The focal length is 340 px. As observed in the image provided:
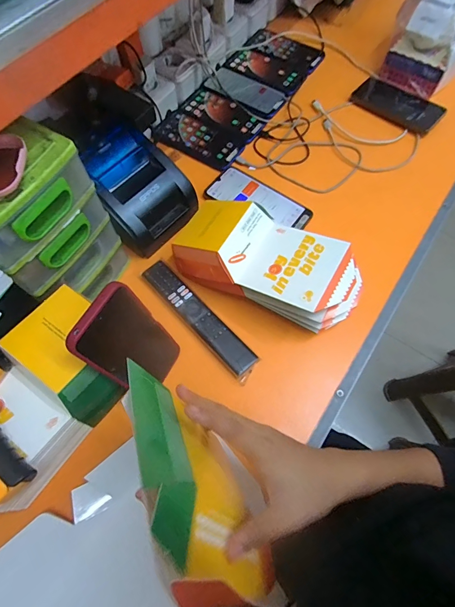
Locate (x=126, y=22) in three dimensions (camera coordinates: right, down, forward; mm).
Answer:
(-91, -253, 307)

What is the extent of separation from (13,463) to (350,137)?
664 mm

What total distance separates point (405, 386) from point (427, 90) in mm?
914

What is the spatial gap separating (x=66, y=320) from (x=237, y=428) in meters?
0.225

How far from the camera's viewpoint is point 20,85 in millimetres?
263

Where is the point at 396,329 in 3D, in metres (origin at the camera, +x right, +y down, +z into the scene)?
(0.706, 0.108, 1.420)

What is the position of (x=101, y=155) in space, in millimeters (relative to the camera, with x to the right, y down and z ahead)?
(-171, -200, 462)

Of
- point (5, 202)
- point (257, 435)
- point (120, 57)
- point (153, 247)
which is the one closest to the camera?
point (257, 435)

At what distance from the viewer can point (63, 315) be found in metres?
0.366

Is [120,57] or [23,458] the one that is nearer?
[23,458]

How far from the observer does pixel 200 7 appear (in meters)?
0.574

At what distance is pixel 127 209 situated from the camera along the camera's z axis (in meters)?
0.464

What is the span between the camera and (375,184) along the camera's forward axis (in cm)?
55.5

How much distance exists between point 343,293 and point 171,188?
0.914ft

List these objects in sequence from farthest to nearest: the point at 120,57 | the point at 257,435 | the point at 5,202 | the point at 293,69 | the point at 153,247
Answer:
the point at 293,69 > the point at 120,57 > the point at 153,247 > the point at 5,202 > the point at 257,435

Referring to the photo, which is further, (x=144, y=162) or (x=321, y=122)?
(x=321, y=122)

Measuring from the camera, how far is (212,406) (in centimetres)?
28.5

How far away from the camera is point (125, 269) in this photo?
0.500m

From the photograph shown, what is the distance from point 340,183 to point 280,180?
0.099 meters

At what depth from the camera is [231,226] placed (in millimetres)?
429

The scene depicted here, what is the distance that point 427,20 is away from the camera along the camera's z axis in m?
0.538

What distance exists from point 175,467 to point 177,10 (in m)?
0.726

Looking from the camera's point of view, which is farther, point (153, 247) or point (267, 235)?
point (153, 247)
